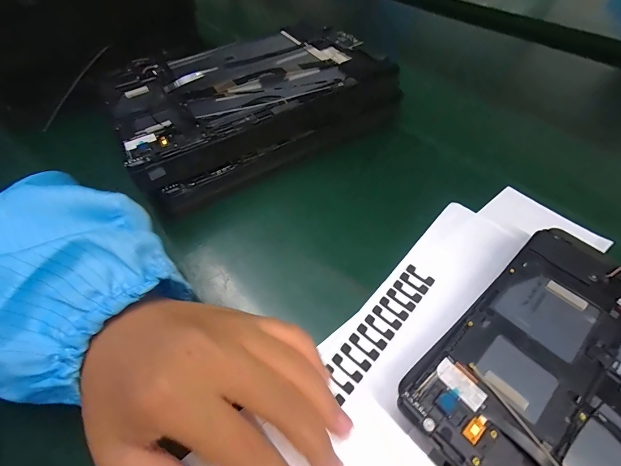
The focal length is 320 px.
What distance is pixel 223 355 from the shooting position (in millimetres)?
130

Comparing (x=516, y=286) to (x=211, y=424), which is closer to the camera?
(x=211, y=424)

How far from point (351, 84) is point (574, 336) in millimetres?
232

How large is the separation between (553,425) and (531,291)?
0.068 meters

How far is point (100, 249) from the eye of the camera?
0.533ft

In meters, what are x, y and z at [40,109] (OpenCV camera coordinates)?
(-0.368, -0.168, 0.431)

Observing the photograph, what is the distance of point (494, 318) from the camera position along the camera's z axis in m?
0.173

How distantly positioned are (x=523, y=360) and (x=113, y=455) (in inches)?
7.42

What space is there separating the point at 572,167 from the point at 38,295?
3.378 feet

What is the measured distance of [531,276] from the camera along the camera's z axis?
0.188m

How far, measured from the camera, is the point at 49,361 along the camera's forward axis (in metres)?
0.143

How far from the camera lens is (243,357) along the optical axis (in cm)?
13.3

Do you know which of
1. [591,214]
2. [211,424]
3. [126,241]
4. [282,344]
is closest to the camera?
[211,424]

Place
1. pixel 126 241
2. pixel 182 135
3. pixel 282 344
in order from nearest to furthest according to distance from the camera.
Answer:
1. pixel 282 344
2. pixel 126 241
3. pixel 182 135

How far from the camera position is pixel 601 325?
0.168 meters

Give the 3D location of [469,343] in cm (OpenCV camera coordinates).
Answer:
(8.3, 5.8, 16.6)

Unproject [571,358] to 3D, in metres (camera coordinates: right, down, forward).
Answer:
(0.131, 0.063, 0.158)

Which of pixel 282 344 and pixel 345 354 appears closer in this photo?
pixel 282 344

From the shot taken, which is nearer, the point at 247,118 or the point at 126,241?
the point at 126,241

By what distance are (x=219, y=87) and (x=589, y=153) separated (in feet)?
2.970

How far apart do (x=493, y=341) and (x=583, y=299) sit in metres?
0.061

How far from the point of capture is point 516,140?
816 mm

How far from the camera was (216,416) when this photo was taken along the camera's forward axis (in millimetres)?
121
